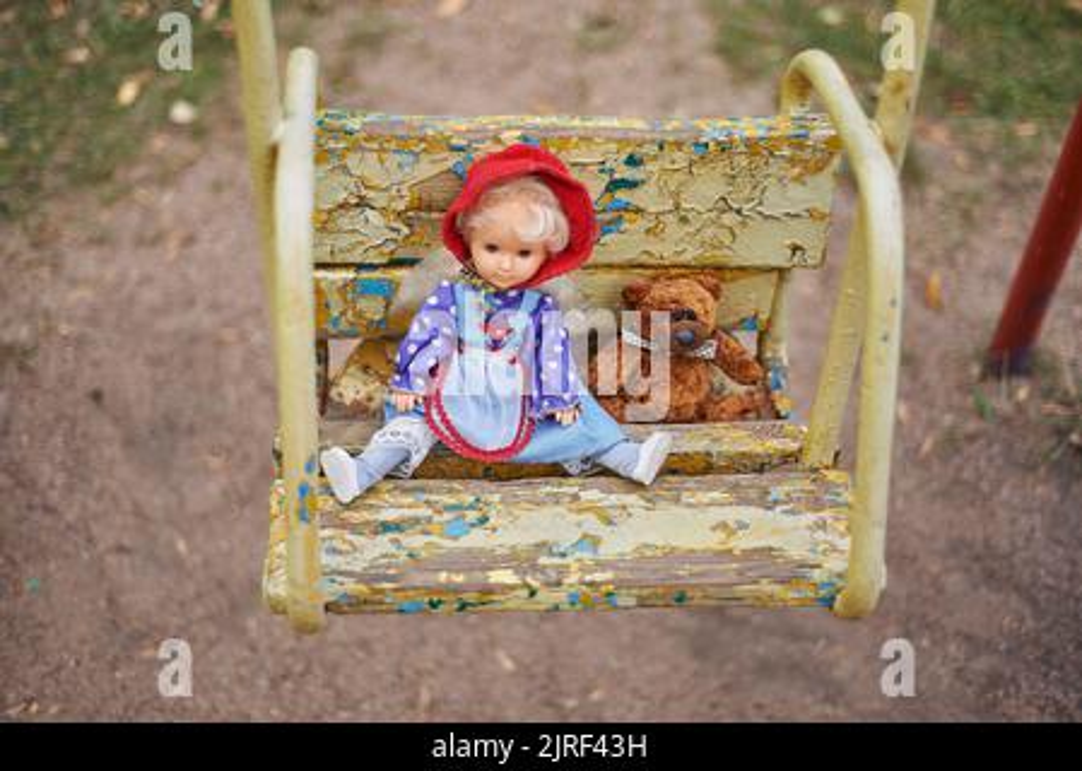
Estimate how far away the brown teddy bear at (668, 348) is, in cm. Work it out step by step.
Edge pixels: (587, 371), (766, 371)
Physical span ≈ 30.9 cm
Span in pixels = 766 − 587 = 179 px
Focal length ≈ 1210 px
Distance = focal length × physical span / span in pixels = 1210 × 30.9 / 179 = 208.9 cm
